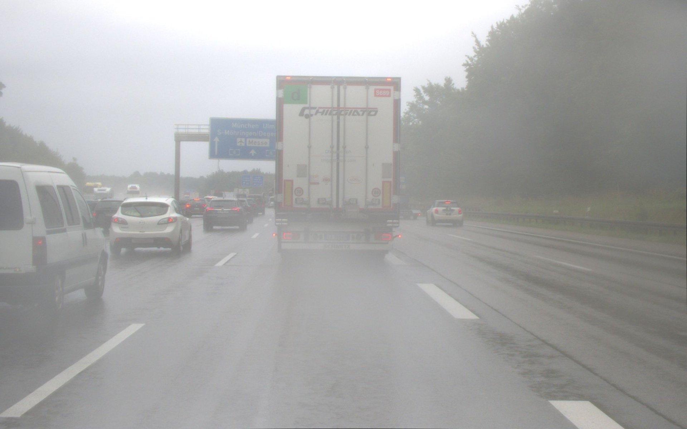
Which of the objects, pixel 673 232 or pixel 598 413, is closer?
pixel 598 413

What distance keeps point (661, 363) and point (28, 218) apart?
7093 millimetres

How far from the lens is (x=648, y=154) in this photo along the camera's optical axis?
79.1 meters

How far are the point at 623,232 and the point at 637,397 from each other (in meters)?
48.1

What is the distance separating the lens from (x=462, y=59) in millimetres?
25071

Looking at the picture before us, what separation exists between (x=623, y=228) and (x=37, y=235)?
159 ft

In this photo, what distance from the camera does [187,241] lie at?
30.1 metres

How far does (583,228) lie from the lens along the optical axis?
211 feet

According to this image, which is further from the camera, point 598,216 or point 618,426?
point 598,216

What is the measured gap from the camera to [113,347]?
12.1m

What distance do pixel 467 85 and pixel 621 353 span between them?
13.6 m

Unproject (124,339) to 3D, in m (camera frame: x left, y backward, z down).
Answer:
(2.26, -12.78, 1.34)

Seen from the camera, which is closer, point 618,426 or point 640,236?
point 618,426

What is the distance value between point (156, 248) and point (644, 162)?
55.0 meters

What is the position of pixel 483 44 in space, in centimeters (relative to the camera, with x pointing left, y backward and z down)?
(-290, -2509, -336)

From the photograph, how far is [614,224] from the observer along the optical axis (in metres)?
61.0

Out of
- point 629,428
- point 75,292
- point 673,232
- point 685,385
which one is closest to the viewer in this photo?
point 629,428

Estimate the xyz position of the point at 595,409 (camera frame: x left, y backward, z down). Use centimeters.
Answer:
(-185, -889, 144)

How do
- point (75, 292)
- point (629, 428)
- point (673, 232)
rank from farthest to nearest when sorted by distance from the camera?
point (673, 232) > point (75, 292) > point (629, 428)

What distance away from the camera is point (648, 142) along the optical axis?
79.3 meters

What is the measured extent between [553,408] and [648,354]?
373 centimetres

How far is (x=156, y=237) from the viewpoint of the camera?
97.7ft

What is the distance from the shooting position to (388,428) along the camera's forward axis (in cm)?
2512
